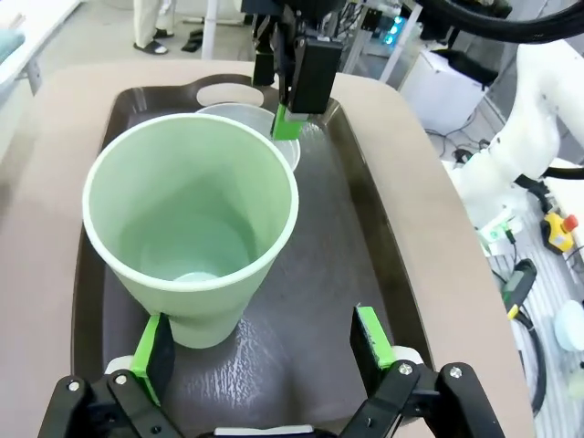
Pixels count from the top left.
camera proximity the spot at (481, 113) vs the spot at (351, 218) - The spot at (351, 218).
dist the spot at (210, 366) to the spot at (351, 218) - 21 cm.
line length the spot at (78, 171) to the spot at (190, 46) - 213 cm.
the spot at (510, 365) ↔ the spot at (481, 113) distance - 306 cm.
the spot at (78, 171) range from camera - 31 cm.
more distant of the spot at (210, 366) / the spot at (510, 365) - The spot at (510, 365).
